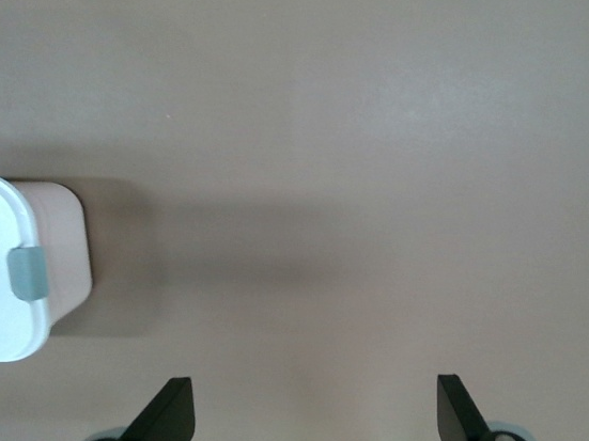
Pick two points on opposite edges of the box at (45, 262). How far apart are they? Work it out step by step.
Physical size ≈ 21.2 cm
Endpoints: (45, 183), (45, 341)
Size in the image = 341 − 183 = 158 px
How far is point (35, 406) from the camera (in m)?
0.707
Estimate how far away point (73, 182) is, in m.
0.619
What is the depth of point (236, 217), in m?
0.619
